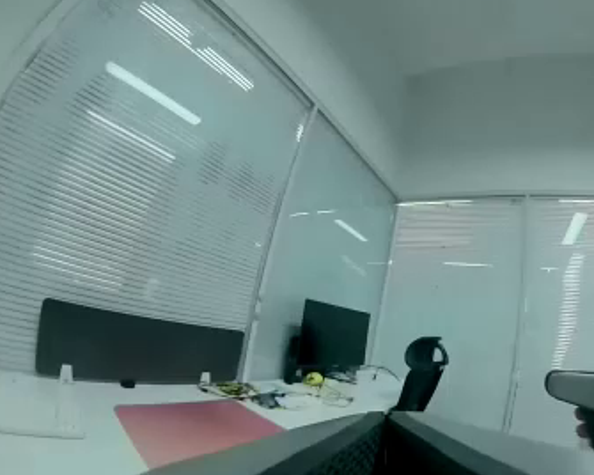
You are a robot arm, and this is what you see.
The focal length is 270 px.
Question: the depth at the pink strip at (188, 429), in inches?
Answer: The pink strip at (188, 429) sits about 25.1 in away.

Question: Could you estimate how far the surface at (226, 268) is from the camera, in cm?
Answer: About 122.2 cm from the camera.

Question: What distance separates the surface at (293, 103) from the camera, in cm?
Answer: 152.6 cm from the camera.

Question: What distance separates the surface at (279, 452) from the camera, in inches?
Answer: 2.7 in from the camera.

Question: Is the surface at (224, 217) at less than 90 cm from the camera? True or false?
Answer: False

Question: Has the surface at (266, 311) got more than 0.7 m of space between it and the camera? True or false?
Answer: True

